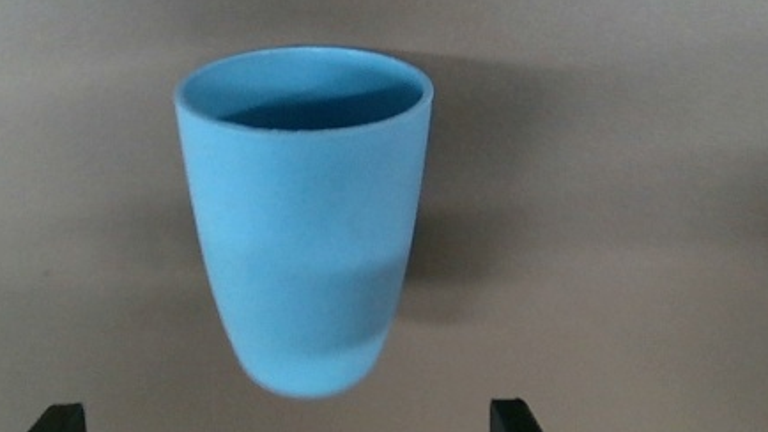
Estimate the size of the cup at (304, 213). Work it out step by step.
Physical size ≈ 12.1 cm
Endpoints: (304, 46), (304, 397)
Size in the image = 397 - 46 = 351 px
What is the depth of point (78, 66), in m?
0.267
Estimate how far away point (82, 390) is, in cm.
32.9
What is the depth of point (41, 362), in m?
0.328
